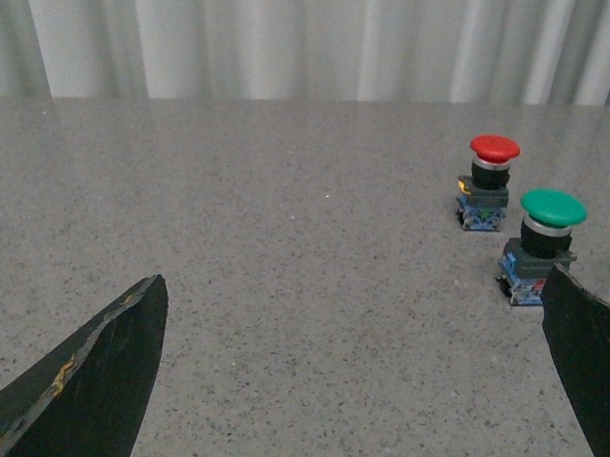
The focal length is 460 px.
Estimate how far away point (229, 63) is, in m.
0.680
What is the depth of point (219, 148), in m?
0.530
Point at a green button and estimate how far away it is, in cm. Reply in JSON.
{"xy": [554, 209], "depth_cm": 27.9}
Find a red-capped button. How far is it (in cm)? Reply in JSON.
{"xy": [496, 149], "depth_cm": 35.4}
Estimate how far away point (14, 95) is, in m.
0.706
